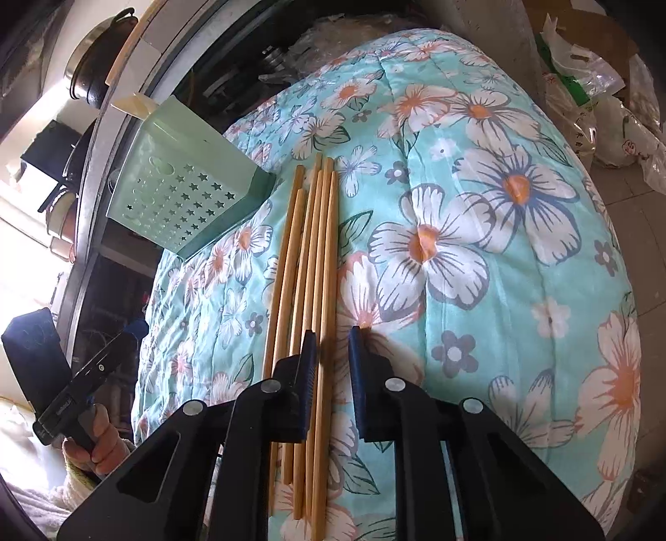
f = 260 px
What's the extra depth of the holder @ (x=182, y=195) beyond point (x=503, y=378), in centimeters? 14.5 centimetres.
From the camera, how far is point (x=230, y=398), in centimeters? 16.6 centimetres.
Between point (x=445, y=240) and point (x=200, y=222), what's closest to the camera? Point (x=445, y=240).
